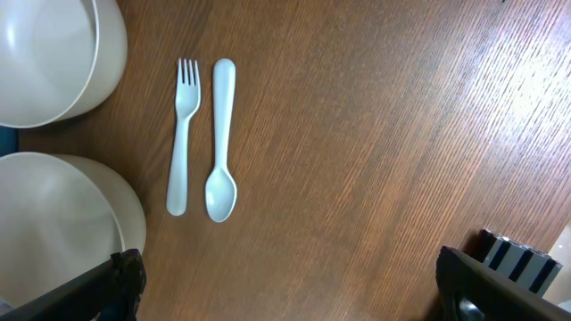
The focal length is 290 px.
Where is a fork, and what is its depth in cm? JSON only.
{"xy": [187, 101], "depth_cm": 28.9}
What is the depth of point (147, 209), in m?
0.32
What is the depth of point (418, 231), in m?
0.28
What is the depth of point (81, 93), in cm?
23.7
